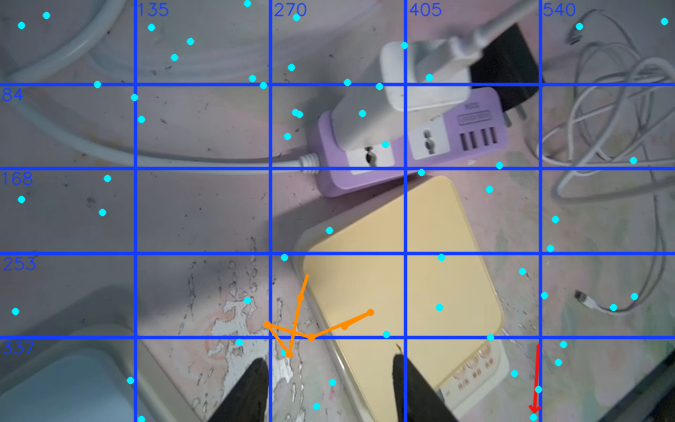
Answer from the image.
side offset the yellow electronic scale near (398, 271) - Right: 46 mm
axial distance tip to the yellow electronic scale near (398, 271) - 67 mm
